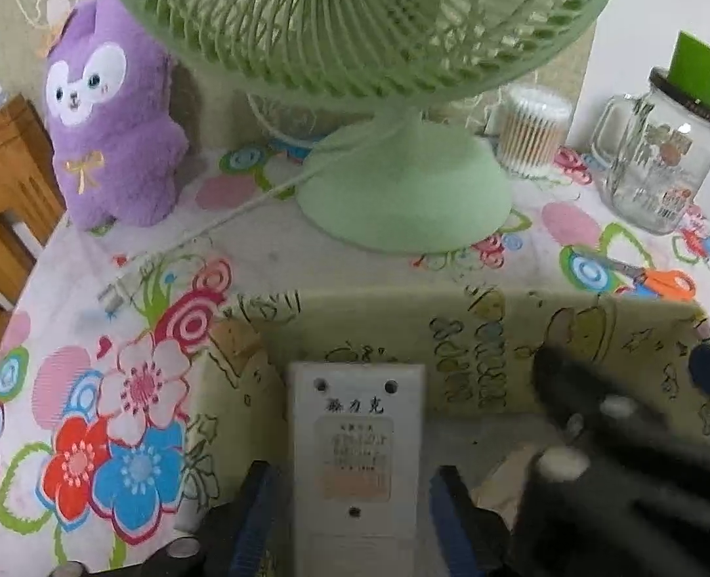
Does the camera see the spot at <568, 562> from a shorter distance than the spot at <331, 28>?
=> yes
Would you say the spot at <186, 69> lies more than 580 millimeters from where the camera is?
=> no
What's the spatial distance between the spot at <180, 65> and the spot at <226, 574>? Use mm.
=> approximately 389 millimeters
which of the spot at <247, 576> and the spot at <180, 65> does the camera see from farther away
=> the spot at <180, 65>
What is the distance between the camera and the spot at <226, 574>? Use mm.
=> approximately 59 millimeters
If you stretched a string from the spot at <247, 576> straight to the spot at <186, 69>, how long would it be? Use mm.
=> approximately 394 millimeters
